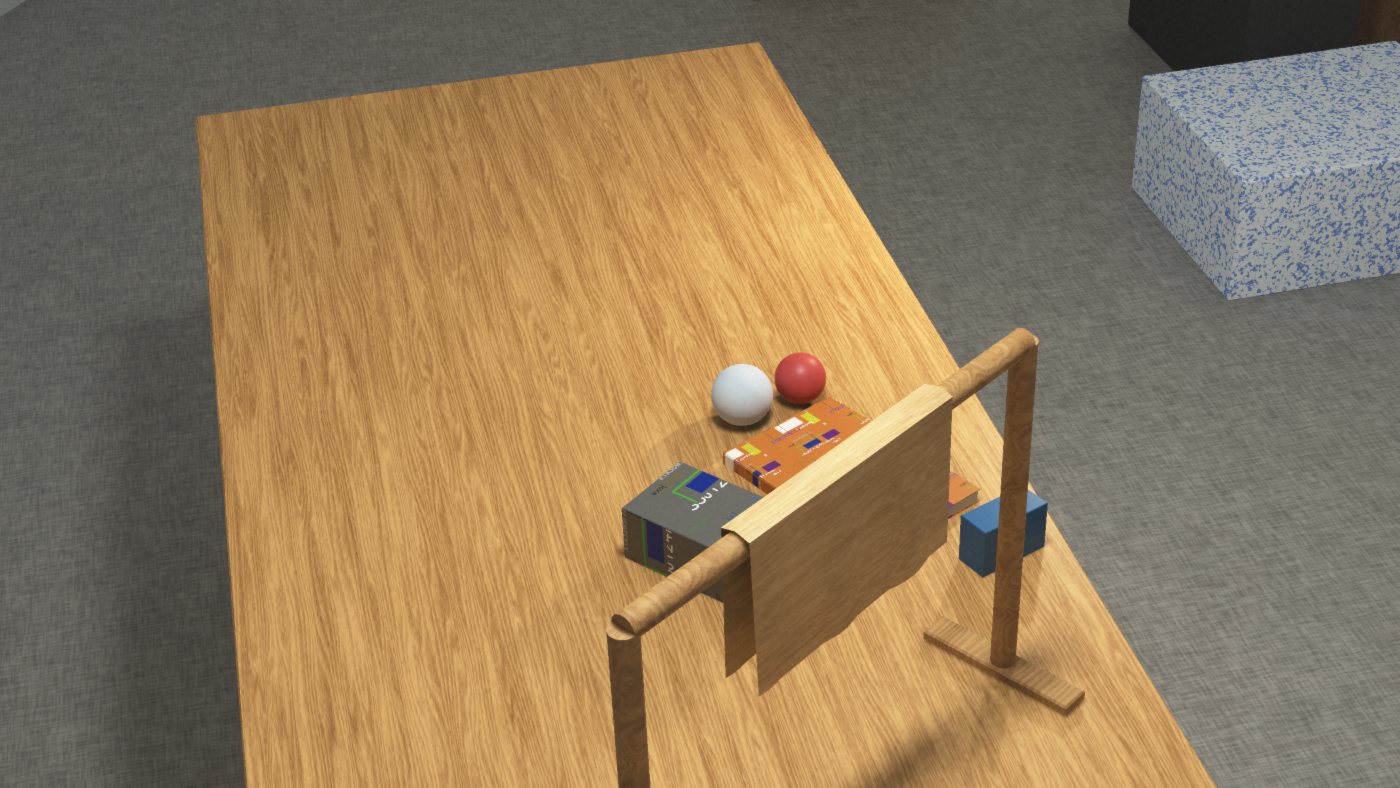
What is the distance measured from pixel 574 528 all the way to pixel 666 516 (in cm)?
13.3

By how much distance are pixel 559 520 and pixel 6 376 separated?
192.4 cm

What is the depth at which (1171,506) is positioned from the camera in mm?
3274

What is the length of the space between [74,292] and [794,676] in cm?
242.1

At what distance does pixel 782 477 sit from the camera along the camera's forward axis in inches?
84.20

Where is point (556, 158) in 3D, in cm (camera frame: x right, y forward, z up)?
(-19.1, 276.0, 31.4)

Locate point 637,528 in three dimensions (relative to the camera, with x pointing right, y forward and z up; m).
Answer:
(-0.061, 2.027, -0.132)

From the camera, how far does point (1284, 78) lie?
394.0 cm

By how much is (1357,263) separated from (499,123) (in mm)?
1749

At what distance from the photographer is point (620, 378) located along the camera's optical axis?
2.326m

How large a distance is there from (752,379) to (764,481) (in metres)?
0.127

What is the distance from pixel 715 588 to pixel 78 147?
9.355ft

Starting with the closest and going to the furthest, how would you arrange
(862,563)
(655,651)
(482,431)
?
(862,563), (655,651), (482,431)

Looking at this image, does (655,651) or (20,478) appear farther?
(20,478)

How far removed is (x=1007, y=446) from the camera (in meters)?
1.758

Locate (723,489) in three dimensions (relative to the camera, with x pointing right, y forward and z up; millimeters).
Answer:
(23, 2046, -94)

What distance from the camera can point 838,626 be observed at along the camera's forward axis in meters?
1.610

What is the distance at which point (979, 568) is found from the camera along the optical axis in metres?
2.018

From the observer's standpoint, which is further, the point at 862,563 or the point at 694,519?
the point at 694,519

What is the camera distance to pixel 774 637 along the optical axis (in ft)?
5.077

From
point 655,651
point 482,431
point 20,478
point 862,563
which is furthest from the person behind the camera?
point 20,478

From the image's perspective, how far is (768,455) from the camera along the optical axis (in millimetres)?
2171
